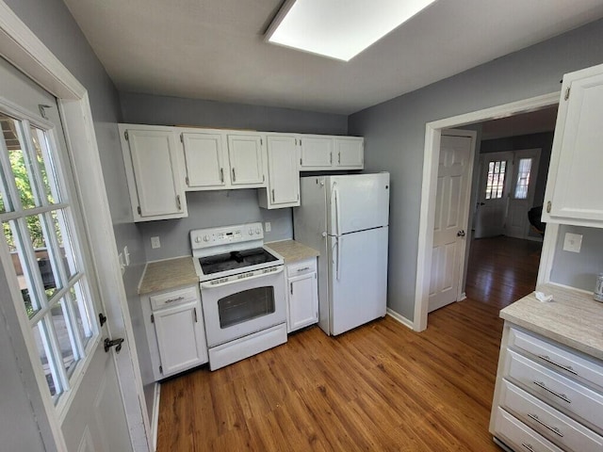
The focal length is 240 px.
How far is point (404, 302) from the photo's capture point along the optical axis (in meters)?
2.71

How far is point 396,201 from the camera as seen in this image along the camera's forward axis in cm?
264

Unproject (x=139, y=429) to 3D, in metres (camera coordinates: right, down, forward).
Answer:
(-0.92, 1.16, 1.40)

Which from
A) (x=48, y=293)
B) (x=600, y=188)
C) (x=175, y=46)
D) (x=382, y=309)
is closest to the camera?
(x=48, y=293)

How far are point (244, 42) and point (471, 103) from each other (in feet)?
5.66

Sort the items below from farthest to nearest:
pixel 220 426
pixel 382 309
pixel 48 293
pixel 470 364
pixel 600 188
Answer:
pixel 382 309 > pixel 470 364 > pixel 220 426 > pixel 600 188 > pixel 48 293

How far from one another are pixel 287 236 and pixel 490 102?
2229mm

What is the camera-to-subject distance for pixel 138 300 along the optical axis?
1.75m

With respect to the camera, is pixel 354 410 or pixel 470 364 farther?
pixel 470 364

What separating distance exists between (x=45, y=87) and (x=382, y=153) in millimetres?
2634

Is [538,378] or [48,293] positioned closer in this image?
[48,293]

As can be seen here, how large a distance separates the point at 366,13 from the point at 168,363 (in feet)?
8.79

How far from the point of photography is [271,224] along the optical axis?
2.88 meters

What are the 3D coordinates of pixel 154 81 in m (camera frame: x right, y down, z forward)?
(-1.13, -1.11, 1.88)

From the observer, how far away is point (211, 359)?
2.11m

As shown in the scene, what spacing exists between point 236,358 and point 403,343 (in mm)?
1621

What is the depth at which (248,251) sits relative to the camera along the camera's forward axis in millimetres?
2588

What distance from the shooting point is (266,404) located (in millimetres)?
1828

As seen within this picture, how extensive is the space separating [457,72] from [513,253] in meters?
4.52

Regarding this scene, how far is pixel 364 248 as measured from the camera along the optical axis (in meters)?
2.49

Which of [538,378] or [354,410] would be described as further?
[354,410]

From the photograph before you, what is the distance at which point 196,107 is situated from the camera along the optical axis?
7.63ft

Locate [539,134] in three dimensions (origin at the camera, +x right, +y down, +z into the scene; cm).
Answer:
(520, -201, 536)
